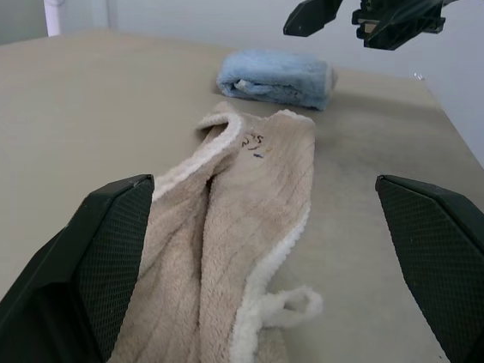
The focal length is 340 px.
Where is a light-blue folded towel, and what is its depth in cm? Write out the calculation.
Location: (275, 79)
Opposite edges: (220, 69), (334, 85)
Size in pixels = √((334 − 220)² + (85 − 69)²) = 115 px
Physical size ≈ 15.2 cm
Distance = focal length × physical size ÷ size in pixels = 340 × 15.2 ÷ 115 = 44.9 cm
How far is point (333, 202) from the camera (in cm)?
26.7
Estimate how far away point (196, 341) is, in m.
0.144
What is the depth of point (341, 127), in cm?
40.5
